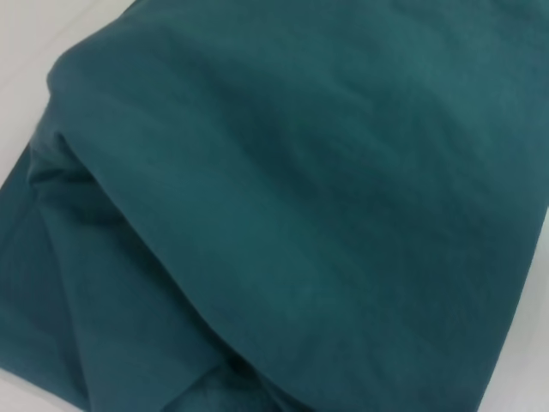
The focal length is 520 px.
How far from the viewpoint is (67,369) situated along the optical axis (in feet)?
0.686

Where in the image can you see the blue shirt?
[284,215]

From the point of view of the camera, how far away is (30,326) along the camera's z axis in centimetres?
21.7

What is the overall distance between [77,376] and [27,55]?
193 millimetres

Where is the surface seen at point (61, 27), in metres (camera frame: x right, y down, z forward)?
(-0.123, -0.109, 0.314)

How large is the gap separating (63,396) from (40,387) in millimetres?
11

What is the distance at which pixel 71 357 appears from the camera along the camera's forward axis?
21.0 cm

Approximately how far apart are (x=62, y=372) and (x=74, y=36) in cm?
19.6

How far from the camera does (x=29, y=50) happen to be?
1.006ft

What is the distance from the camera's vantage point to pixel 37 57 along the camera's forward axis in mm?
302

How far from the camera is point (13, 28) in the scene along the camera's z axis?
1.039ft

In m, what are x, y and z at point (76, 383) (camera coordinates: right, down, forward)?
(-0.075, 0.068, 0.207)

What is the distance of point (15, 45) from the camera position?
30.9 cm

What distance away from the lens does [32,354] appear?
213mm

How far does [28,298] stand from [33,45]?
0.537 ft
